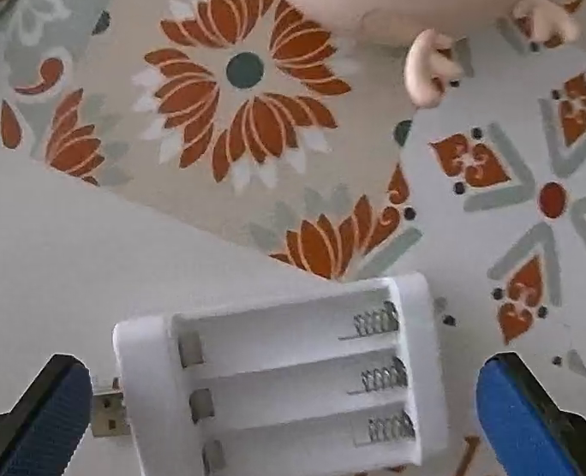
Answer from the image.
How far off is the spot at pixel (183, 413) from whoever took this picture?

The estimated depth of the spot at pixel (183, 413) from the camera is 11.5 centimeters.

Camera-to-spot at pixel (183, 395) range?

The camera sees the spot at pixel (183, 395) at a depth of 11.6 centimeters.

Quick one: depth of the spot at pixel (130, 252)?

Measured from the camera, the spot at pixel (130, 252) is 13.1 centimeters away.

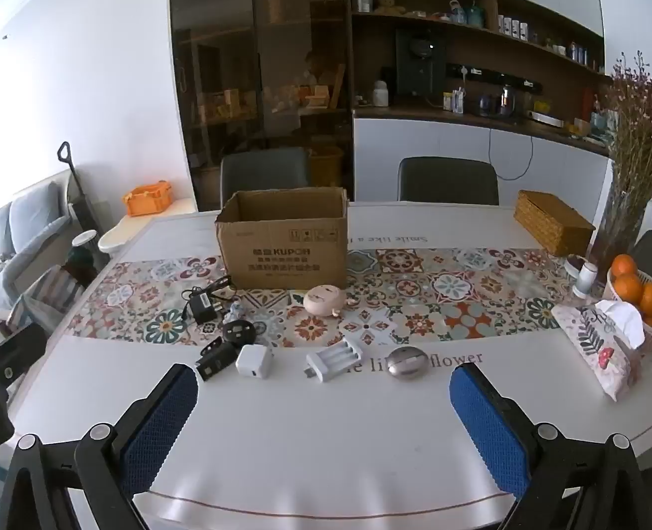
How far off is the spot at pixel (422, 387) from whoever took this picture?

The estimated depth of the spot at pixel (422, 387) from the camera is 39.4 centimeters.

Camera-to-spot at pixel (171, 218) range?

The camera sees the spot at pixel (171, 218) at a depth of 96.2 centimeters.

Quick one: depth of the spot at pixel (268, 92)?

Measured from the camera, the spot at pixel (268, 92) is 131.8 centimeters away.

